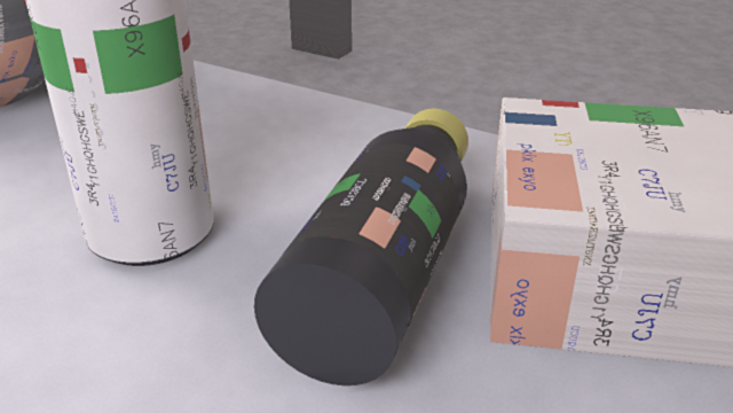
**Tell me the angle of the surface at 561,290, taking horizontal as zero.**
90 deg.

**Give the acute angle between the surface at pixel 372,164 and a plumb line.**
74 deg.

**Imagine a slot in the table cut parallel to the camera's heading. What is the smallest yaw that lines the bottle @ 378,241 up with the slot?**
19 deg.

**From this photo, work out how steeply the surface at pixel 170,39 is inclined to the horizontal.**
90 deg.

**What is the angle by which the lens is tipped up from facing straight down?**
58 deg.

